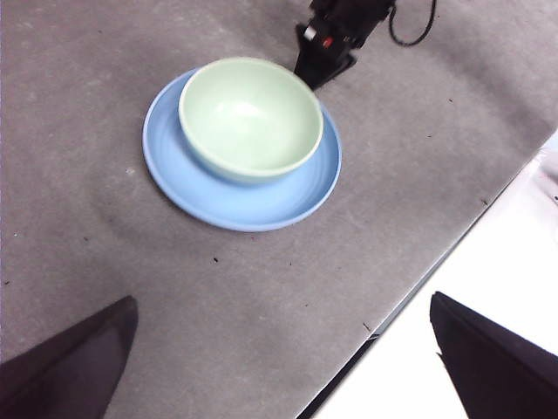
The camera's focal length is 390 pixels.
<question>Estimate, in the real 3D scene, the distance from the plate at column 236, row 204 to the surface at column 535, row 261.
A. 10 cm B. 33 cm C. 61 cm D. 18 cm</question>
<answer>B. 33 cm</answer>
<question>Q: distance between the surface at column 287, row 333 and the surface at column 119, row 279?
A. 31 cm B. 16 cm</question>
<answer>B. 16 cm</answer>
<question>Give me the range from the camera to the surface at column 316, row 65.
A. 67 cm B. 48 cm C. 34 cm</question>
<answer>B. 48 cm</answer>
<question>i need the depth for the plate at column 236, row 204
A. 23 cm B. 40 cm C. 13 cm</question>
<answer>B. 40 cm</answer>
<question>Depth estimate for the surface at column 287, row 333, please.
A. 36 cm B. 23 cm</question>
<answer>A. 36 cm</answer>
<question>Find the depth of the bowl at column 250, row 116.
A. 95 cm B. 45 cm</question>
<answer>B. 45 cm</answer>
